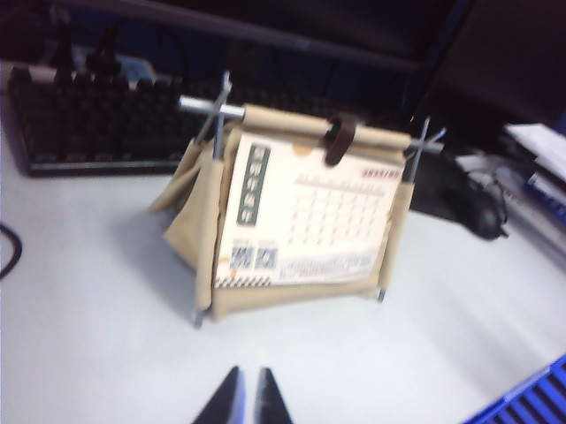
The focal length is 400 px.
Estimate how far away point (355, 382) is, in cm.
31.7
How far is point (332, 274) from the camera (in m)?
0.35
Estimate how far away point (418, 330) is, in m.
0.39
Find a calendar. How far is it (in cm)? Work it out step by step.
Location: (305, 223)
Endpoints: (295, 283), (322, 148)
Size in the image = √((322 − 295)² + (283 − 148)²) = 138 px
Actual size ≈ 11.3 cm
Depth = focal length × actual size ÷ size in the image = 400 × 11.3 ÷ 138 = 32.8 cm
